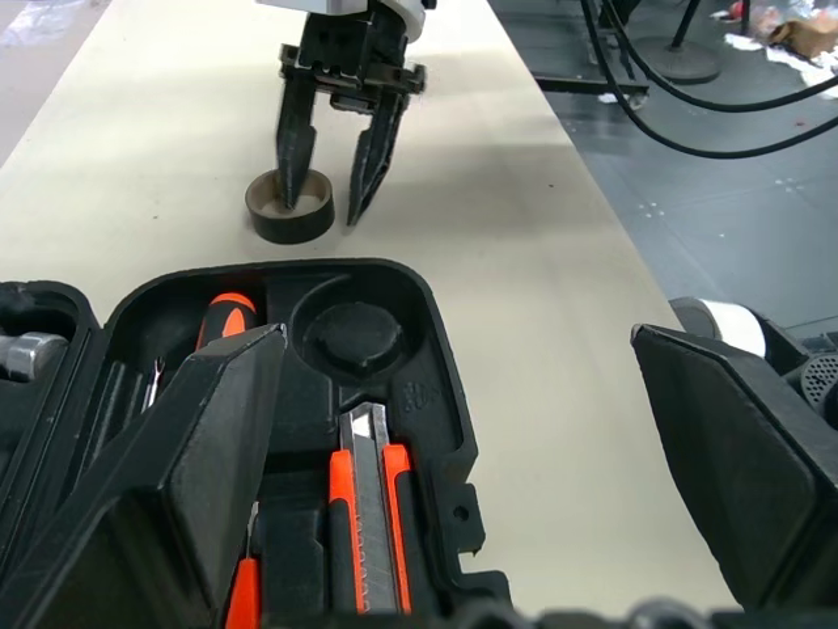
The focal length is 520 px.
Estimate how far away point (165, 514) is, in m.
0.058
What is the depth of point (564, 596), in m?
0.171
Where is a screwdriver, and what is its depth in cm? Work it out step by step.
Location: (368, 464)
Edges: (333, 507), (398, 507)
Span in the image = 398 - 333 = 65 px
True span ≈ 2.1 cm
Depth = focal length * true span / span in the image = 520 * 2.1 / 65 = 16.8 cm
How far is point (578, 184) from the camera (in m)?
0.327
